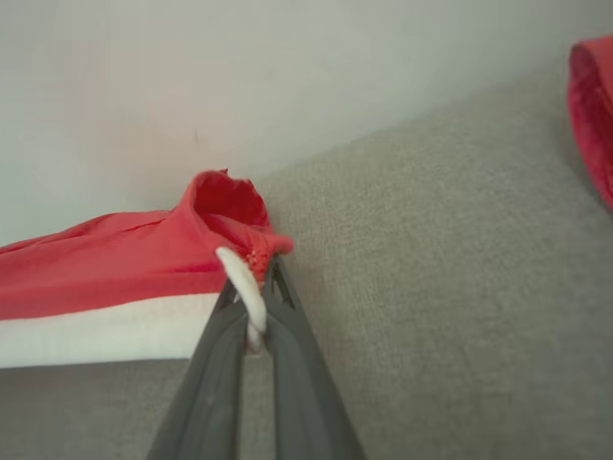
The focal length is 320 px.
- sensor-to-point at <378, 253> distance: 14 cm
- the point at <71, 423> to the point at <573, 133> straight line: 27 cm
- which nearer the point at <449, 125> vs the point at <573, 133>: the point at <573, 133>
